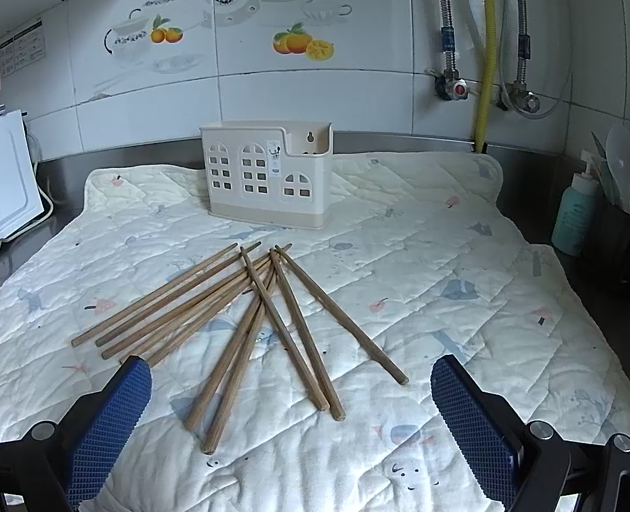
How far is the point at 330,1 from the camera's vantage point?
0.452 m

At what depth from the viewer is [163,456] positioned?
18.5 centimetres

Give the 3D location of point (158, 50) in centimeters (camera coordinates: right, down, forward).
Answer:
(-27.3, -37.3, 49.7)

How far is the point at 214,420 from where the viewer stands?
8.45 inches

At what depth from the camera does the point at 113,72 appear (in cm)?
51.4

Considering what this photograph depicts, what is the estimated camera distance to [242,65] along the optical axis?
514 mm

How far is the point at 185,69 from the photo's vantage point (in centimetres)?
51.7

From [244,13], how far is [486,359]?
1.945 ft

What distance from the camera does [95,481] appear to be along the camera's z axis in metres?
0.058

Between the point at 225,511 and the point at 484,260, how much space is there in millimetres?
388

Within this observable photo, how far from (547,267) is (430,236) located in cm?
17.2

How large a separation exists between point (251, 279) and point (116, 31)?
0.553 meters

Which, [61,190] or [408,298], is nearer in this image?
[408,298]

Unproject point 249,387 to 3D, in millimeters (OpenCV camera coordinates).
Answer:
(-49, 100, 246)

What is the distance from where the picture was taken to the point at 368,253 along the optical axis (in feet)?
1.383

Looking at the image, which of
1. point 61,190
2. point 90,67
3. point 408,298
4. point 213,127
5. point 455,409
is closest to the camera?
point 455,409

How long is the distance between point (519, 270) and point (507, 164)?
10.20 inches

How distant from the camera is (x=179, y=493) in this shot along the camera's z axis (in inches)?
6.43

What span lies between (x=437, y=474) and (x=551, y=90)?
0.643m

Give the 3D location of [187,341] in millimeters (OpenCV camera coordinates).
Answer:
(-113, 76, 287)

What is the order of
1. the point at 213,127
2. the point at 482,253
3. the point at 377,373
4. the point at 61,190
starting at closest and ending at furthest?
the point at 377,373
the point at 482,253
the point at 213,127
the point at 61,190

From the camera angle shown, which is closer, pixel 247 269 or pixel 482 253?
pixel 247 269

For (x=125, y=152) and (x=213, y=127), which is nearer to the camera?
(x=213, y=127)
